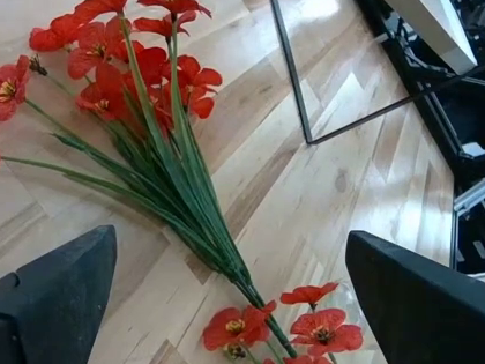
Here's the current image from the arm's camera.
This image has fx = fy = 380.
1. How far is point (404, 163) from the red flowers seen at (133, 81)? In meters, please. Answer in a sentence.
The distance from point (404, 163) to the red flowers seen at (133, 81) is 0.495 meters.
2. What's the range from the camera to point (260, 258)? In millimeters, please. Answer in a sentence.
Point (260, 258) has a depth from the camera of 277 millimeters.
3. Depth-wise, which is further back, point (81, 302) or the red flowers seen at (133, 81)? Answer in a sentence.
In terms of distance to the camera, between point (81, 302) and the red flowers seen at (133, 81) the larger belongs to the red flowers seen at (133, 81).
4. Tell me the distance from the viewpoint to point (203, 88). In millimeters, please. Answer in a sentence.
From where the picture was taken, point (203, 88) is about 241 millimeters away.
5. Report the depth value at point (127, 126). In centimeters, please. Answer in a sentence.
In this image, the depth of point (127, 126) is roughly 20.8 centimeters.
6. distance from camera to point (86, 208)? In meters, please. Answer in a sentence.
Point (86, 208) is at a depth of 0.187 meters.
